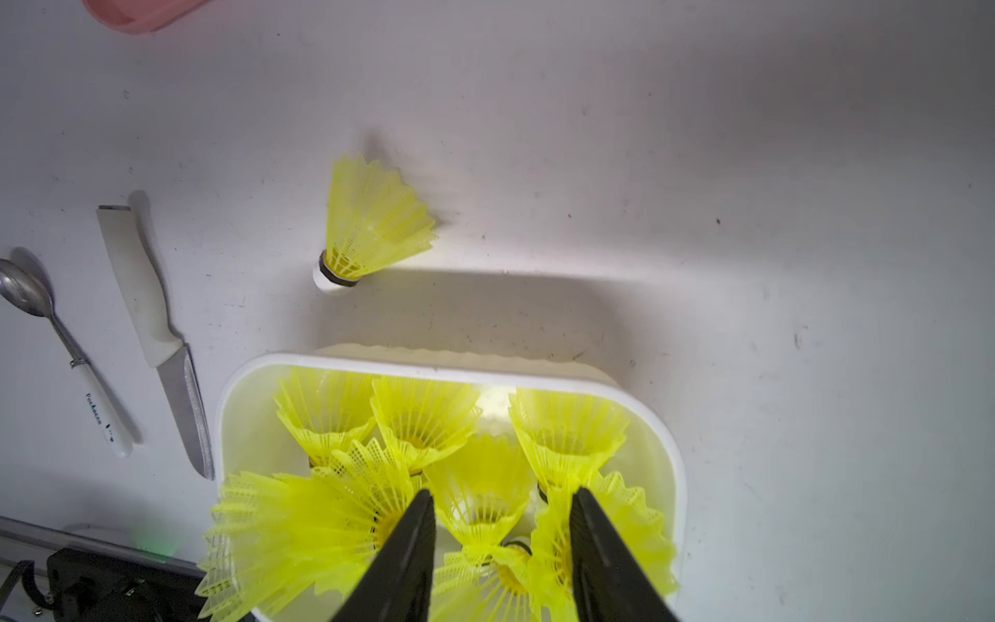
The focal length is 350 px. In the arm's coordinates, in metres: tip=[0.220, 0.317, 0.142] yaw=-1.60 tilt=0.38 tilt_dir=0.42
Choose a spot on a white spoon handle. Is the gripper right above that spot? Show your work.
White spoon handle: pixel (102, 412)
Going straight down, the gripper lands at: (532, 367)
Offset right in the image: about -0.334 m
Offset up in the image: about -0.047 m
Image right, in the arm's axes = (cos(yaw), sin(yaw)) = (cos(-1.60), sin(-1.60)) = (-0.029, -1.000)
Image up, in the arm's axes = (-sin(yaw), cos(yaw)) = (1.000, -0.029)
Move = offset right * image right + offset up * image up = -0.334 * (-0.029, -1.000) + (-0.047) * (1.000, -0.029) = (-0.037, 0.335) m
Goal = tip + move = (0.220, 0.317) + (-0.037, 0.335) = (0.183, 0.652) m
Distance to move = sqrt((-0.037)^2 + 0.335^2) = 0.337 m
Lined up (within 0.02 m)? 0.337 >= 0.02, so no
